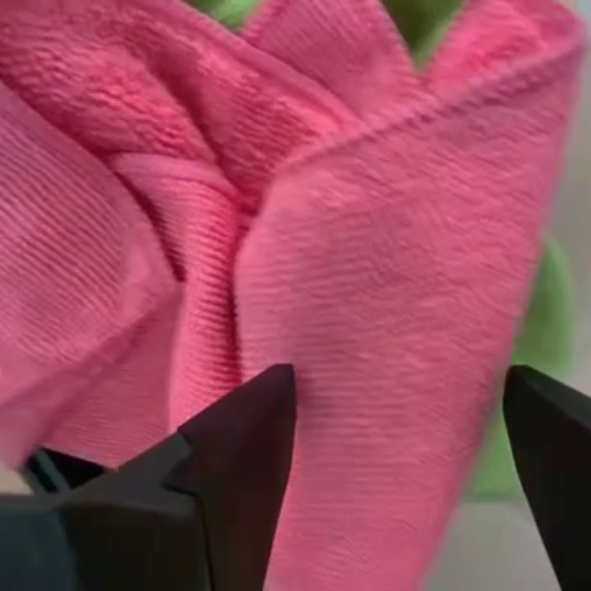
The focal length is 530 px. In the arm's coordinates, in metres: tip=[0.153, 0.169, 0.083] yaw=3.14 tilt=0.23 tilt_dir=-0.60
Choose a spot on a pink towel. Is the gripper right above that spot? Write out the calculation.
Pink towel: at (320, 247)
Going straight down, the gripper lands at: (407, 392)
Error right in the image ≈ -0.016 m
Error up in the image ≈ 0.031 m
Image right, in the arm's axes = (cos(yaw), sin(yaw)) = (cos(3.14), sin(3.14)) = (-1.000, 0.002)
Image up, in the arm's axes = (-sin(yaw), cos(yaw)) = (-0.002, -1.000)
Move = error right · image right + error up · image up = -0.016 · (-1.000, 0.002) + 0.031 · (-0.002, -1.000) = (0.016, -0.031) m
New position = tip + move = (0.153, 0.169) + (0.016, -0.031) = (0.169, 0.138) m
Length of the move = √(0.016² + (-0.031)²) = 0.035 m
Lined up (within 0.02 m)? 0.035 ≥ 0.02, so no
